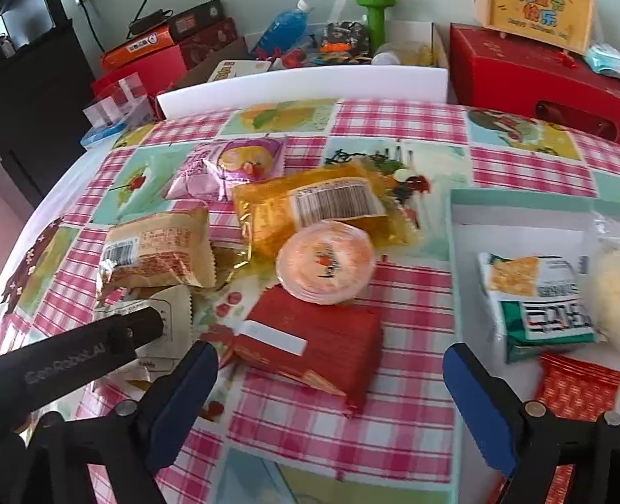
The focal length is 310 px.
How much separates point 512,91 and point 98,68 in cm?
90.6

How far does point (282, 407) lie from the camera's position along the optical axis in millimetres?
144

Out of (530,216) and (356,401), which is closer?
(356,401)

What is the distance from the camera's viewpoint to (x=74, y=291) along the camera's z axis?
0.223m

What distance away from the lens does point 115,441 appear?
0.054 m

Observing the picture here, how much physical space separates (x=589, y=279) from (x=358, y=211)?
0.136 metres

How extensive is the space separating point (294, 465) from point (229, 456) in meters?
0.035

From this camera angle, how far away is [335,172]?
0.172 meters

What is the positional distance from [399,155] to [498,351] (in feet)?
0.575

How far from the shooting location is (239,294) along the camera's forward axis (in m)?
0.191

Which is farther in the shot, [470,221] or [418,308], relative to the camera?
[470,221]

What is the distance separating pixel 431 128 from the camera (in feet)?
0.817

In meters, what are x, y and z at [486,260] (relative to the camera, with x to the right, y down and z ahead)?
(0.093, 0.004, 0.144)

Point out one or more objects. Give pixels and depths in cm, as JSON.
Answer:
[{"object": "tray", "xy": [572, 217], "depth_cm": 16.0}, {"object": "red packet", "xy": [313, 346], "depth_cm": 13.7}]

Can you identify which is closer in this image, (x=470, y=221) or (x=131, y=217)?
(x=470, y=221)

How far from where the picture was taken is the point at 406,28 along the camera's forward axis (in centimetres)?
46.2

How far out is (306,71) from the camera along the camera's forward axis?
0.317m

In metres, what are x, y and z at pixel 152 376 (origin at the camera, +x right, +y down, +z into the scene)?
(-0.095, 0.073, 0.156)
